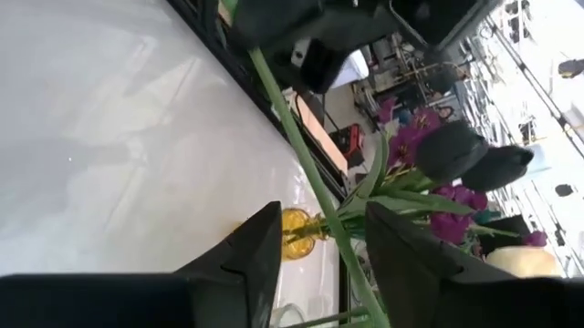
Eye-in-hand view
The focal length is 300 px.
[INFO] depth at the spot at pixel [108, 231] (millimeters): 264
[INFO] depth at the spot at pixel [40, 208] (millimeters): 225
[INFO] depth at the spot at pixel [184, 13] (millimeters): 425
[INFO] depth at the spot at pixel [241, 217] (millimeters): 423
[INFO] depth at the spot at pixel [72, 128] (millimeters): 262
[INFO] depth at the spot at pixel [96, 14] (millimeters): 314
